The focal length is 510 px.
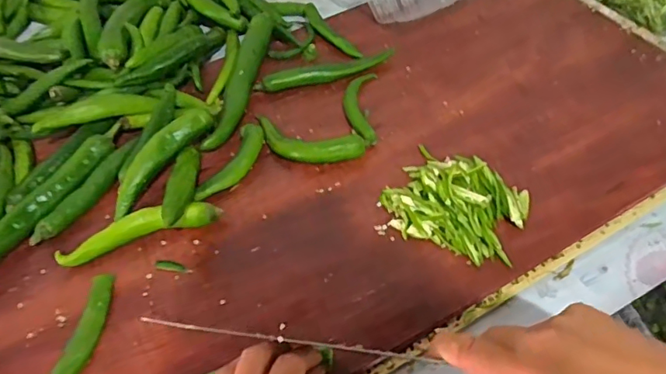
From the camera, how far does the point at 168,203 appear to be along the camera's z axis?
39.3 cm

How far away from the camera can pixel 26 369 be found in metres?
0.369

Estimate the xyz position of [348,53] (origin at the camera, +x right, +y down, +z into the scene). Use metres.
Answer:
(0.017, -0.147, 0.563)

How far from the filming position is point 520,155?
0.471 m

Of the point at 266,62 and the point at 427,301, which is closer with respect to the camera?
the point at 427,301

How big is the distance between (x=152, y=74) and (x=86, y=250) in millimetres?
208

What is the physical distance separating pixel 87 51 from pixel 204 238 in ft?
0.915

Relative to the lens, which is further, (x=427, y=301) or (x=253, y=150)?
(x=253, y=150)

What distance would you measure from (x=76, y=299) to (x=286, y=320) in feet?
0.557

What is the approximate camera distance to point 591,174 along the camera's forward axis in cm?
45.3

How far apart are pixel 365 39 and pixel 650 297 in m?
0.829

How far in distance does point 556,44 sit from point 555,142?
133 millimetres

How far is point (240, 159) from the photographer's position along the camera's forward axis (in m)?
0.466

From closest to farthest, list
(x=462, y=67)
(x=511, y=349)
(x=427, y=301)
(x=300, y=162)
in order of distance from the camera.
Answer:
(x=511, y=349), (x=427, y=301), (x=300, y=162), (x=462, y=67)

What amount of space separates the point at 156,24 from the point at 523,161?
0.427 meters

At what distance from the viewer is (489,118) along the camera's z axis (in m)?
0.495

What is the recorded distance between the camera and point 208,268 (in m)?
0.416

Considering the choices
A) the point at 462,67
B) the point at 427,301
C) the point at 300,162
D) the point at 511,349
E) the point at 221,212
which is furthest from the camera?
the point at 462,67

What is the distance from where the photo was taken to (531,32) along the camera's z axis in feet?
1.840

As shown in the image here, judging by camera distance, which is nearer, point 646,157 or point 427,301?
point 427,301

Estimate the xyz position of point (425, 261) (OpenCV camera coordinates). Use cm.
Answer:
(7.5, 6.1, 41.2)

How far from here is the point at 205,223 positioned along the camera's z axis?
17.02 inches

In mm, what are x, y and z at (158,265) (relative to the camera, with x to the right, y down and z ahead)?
(-143, 65, 418)
